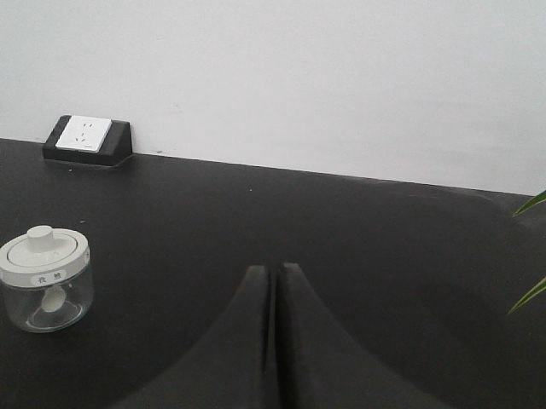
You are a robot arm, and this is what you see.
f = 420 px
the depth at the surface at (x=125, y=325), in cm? 43.6 centimetres.
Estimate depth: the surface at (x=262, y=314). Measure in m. 0.090 metres.
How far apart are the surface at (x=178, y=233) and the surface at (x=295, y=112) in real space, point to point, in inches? 14.2 inches.
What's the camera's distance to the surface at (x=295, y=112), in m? 0.834 metres.
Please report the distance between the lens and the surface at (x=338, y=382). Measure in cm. 6.8 centimetres.
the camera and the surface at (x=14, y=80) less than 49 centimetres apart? No.
